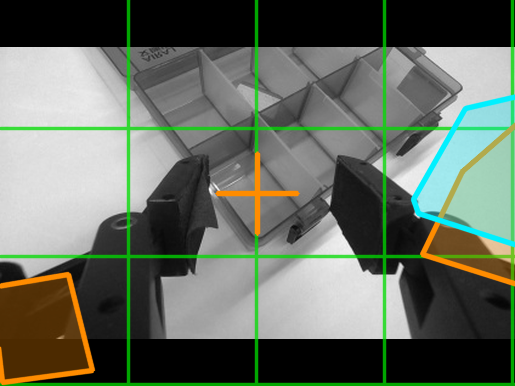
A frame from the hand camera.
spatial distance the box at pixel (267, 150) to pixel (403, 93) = 14.4 centimetres.
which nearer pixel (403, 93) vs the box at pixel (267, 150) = The box at pixel (267, 150).
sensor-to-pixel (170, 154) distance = 19.0 centimetres.
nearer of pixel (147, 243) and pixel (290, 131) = Pixel (147, 243).
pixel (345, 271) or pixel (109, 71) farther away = Pixel (109, 71).
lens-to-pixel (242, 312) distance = 15.5 centimetres.
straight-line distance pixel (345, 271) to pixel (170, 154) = 14.5 centimetres.
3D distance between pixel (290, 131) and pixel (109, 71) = 15.4 centimetres.
